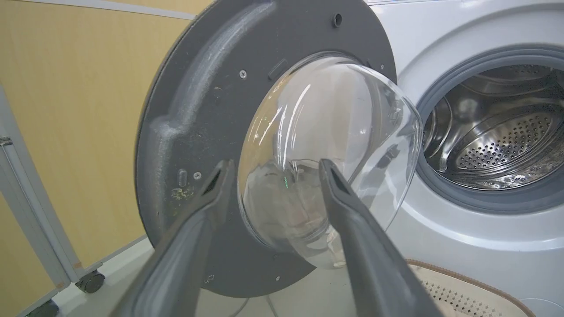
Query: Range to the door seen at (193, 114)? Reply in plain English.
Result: The camera is 18.8 centimetres from the door seen at (193, 114).
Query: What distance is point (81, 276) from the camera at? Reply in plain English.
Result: I'd estimate 57.8 centimetres.
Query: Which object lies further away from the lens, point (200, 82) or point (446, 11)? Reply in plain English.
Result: Probably point (446, 11).
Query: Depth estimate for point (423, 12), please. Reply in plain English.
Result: Depth: 39.2 centimetres.
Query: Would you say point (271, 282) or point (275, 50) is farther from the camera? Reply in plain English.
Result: Looks like point (271, 282).
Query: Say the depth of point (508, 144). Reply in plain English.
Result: Estimated at 66.4 centimetres.
